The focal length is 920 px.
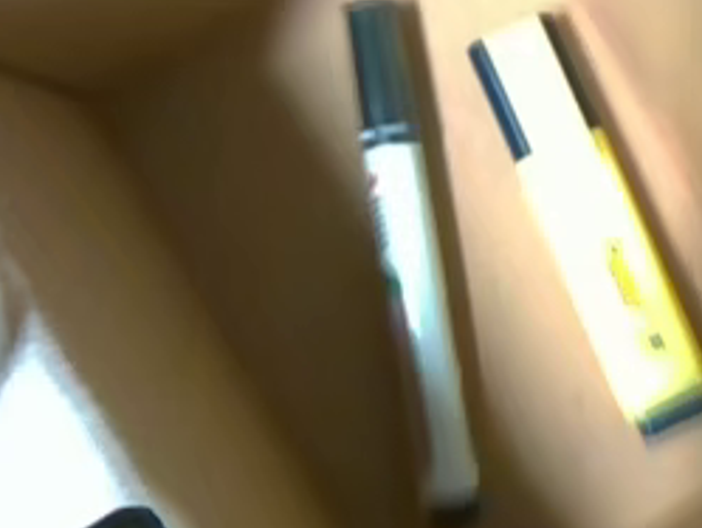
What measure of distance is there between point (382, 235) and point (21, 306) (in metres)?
0.101

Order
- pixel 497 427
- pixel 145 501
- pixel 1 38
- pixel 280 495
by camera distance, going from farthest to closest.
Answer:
pixel 497 427 → pixel 280 495 → pixel 1 38 → pixel 145 501

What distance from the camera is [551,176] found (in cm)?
23.3

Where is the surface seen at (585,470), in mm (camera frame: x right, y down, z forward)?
(65, 58, 250)

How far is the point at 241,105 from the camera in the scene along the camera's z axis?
10.24 inches

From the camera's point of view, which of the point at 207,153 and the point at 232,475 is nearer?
the point at 232,475

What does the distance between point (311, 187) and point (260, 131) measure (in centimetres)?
2.1

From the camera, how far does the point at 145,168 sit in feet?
0.867

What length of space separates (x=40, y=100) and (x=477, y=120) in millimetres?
107

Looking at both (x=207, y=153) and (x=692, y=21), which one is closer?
(x=692, y=21)

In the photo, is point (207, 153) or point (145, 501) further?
point (207, 153)

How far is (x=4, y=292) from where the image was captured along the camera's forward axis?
0.170 meters

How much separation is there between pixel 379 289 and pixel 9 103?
0.326 feet

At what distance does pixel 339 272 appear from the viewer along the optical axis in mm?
258

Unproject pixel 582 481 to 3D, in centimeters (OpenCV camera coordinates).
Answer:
(6.5, 6.1, 25.0)

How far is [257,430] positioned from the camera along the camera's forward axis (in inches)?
9.52

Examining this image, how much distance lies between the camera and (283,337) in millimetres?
261

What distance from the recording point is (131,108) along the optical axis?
0.264 m

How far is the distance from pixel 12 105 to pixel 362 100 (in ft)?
0.268

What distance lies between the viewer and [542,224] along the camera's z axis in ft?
0.772

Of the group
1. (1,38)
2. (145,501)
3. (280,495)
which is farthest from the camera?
(280,495)

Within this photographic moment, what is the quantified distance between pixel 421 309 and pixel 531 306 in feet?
0.104

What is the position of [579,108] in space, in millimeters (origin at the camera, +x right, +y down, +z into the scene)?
(59, -40, 231)
